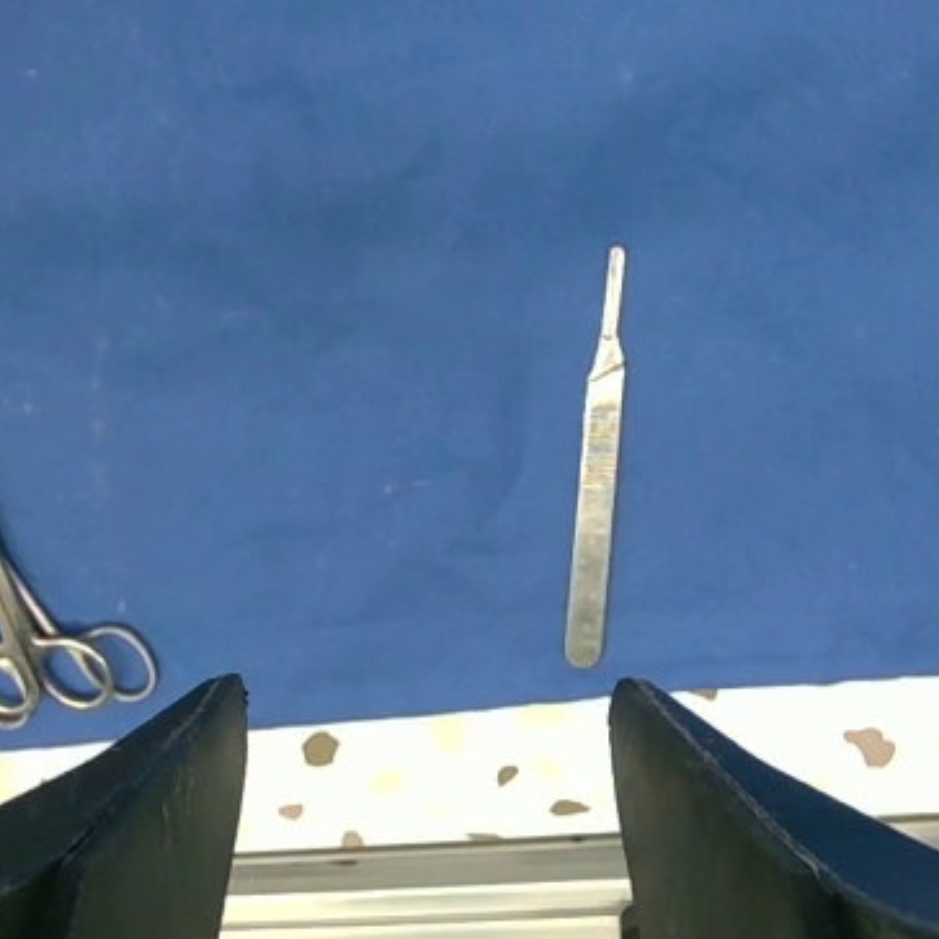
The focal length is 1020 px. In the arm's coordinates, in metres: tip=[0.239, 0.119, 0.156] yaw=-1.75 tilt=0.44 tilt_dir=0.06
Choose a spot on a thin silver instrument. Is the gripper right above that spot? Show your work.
Thin silver instrument: at (602, 421)
Where the gripper would land: (491, 420)
Offset right in the image ≈ 0.029 m
Offset up in the image ≈ 0.000 m
Image right, in the arm's axes = (cos(yaw), sin(yaw)) = (cos(-1.75), sin(-1.75)) = (-0.178, -0.984)
Image up, in the arm's axes = (-sin(yaw), cos(yaw)) = (0.984, -0.178)
Move = offset right · image right + offset up · image up = 0.029 · (-0.178, -0.984) + 0.000 · (0.984, -0.178) = (-0.005, -0.029) m
Target = tip + move = (0.239, 0.119) + (-0.005, -0.029) = (0.234, 0.090) m
Distance to move = √((-0.005)² + (-0.029)²) = 0.029 m
Lined up (within 0.02 m)? 0.029 ≥ 0.02, so no
